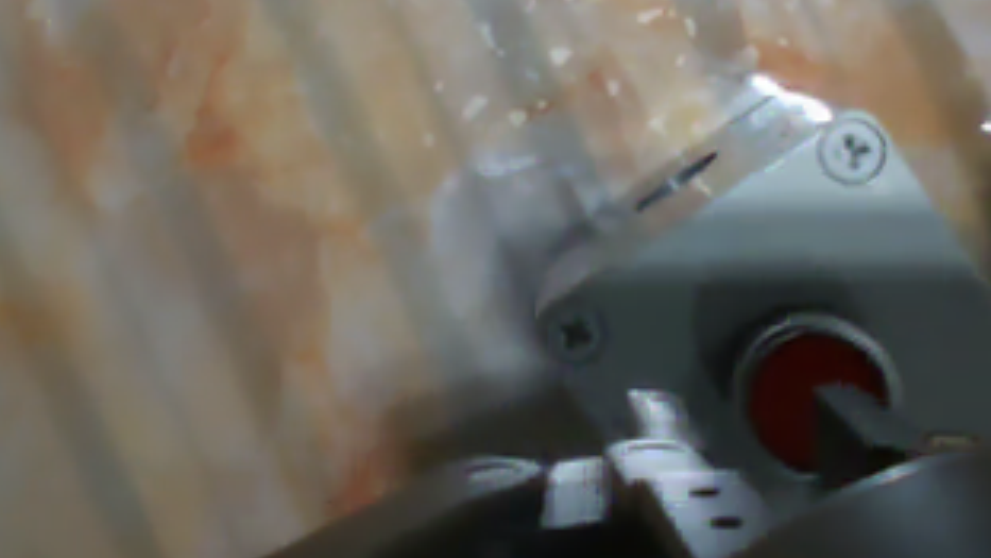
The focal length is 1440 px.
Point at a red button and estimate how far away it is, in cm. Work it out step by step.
Position in the image: (798, 358)
Edges: (756, 432), (855, 342)
Apparent size = sqrt((855 - 756)^2 + (432 - 342)^2) = 134 px
Physical size: about 2.3 cm
Distance from the camera = focal length * physical size / apparent size = 1440 * 2.3 / 134 = 24.7 cm
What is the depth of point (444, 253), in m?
0.349
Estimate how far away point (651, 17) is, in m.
0.343
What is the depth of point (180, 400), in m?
0.355
